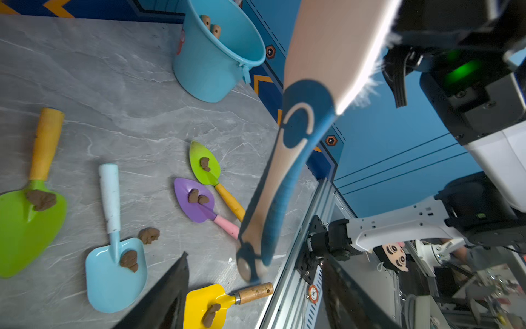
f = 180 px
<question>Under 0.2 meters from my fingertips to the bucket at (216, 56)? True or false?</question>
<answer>False</answer>
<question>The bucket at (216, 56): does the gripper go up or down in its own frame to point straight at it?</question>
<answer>Up</answer>
